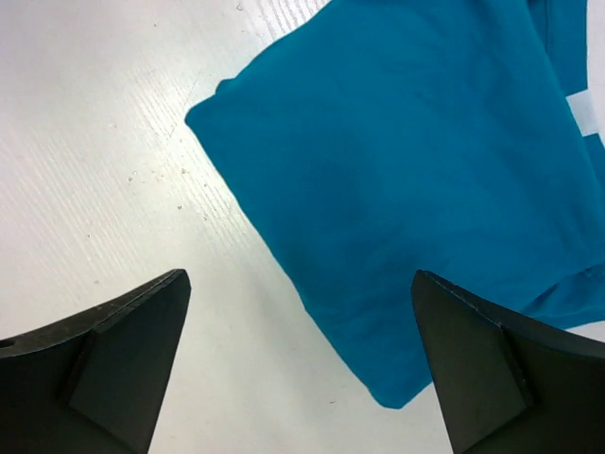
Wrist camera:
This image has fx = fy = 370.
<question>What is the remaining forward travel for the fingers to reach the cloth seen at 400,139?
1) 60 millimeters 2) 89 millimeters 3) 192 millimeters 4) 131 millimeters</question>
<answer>2</answer>
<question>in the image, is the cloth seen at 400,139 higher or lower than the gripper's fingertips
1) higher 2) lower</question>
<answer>1</answer>
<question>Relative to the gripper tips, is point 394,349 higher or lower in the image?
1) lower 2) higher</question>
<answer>1</answer>
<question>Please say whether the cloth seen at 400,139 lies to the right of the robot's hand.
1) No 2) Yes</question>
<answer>2</answer>
